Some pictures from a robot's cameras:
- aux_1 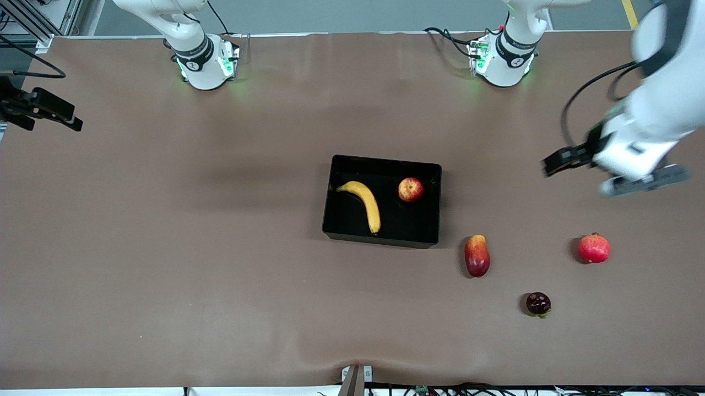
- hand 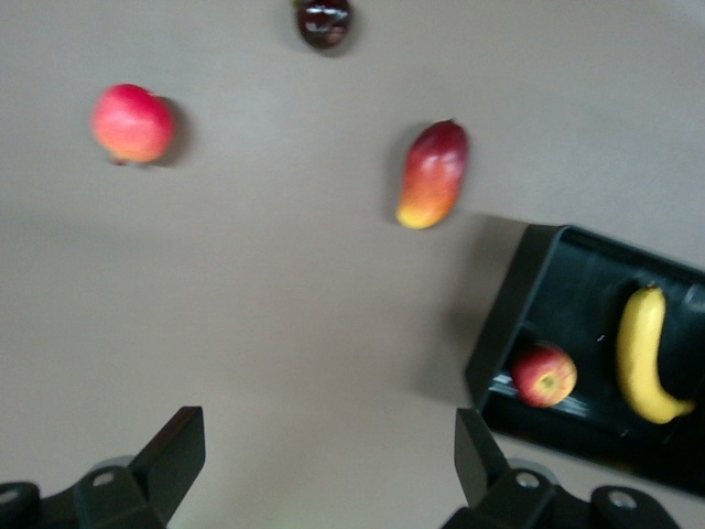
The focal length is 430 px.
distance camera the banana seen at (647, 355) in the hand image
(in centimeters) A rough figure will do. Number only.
51
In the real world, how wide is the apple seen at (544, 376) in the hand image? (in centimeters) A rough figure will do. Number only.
7
